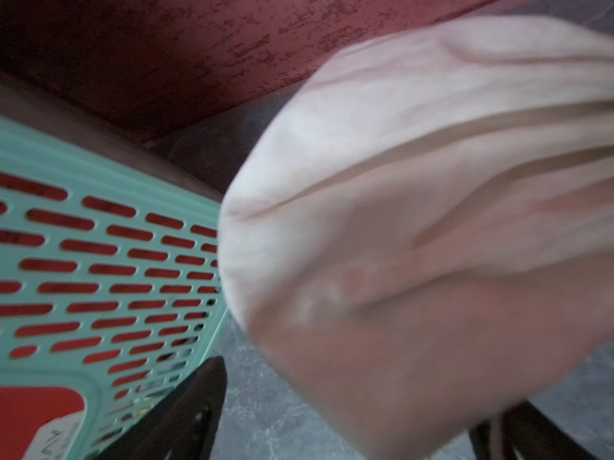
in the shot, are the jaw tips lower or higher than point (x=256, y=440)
higher
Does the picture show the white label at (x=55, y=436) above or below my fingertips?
below
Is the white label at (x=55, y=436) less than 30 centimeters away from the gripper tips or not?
yes
